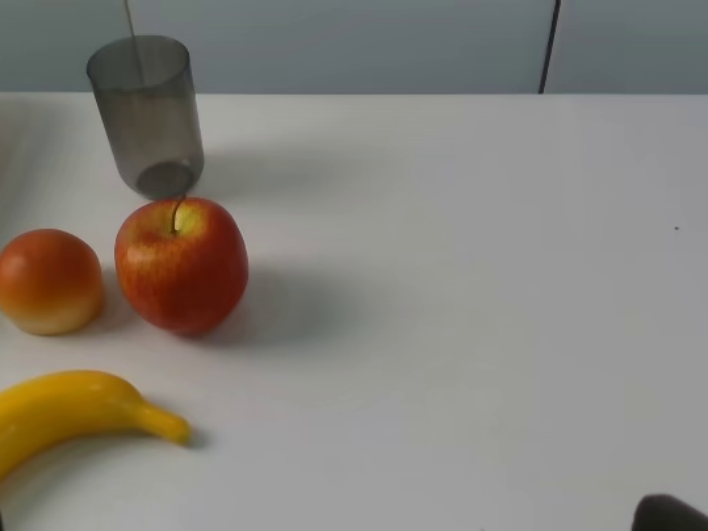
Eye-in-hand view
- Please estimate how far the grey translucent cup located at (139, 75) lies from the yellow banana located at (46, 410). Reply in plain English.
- Close to 0.262 m.
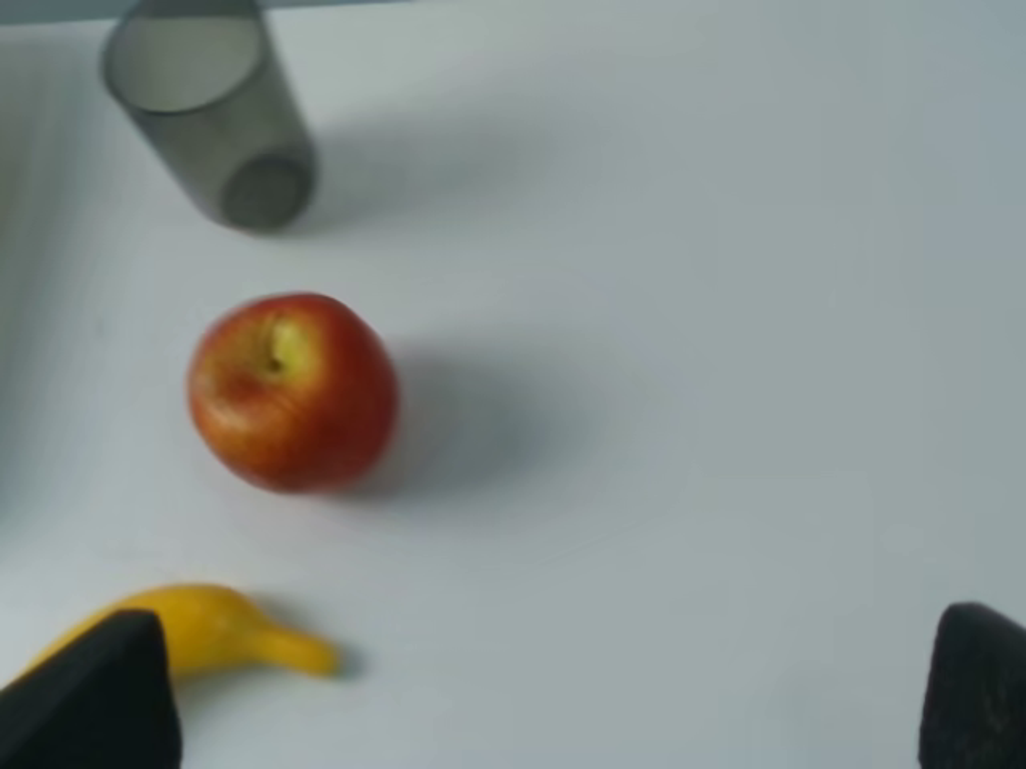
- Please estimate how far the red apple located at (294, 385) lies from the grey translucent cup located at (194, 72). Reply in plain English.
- Close to 0.169 m.
